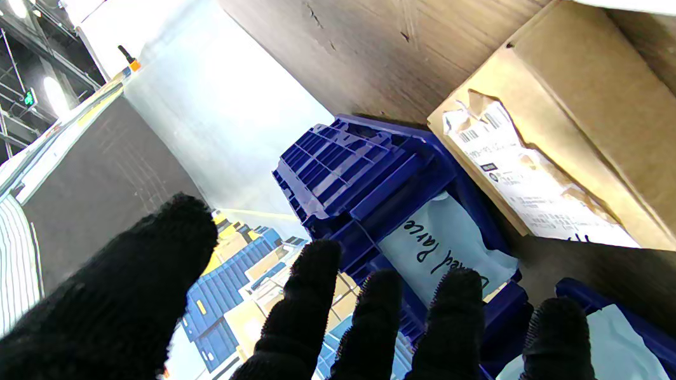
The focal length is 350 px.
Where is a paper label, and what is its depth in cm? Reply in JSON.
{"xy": [548, 201], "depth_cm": 17.7}
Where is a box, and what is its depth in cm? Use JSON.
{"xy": [568, 133], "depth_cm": 13.0}
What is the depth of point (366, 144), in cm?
34.2
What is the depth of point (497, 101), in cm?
15.2
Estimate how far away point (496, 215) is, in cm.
32.2
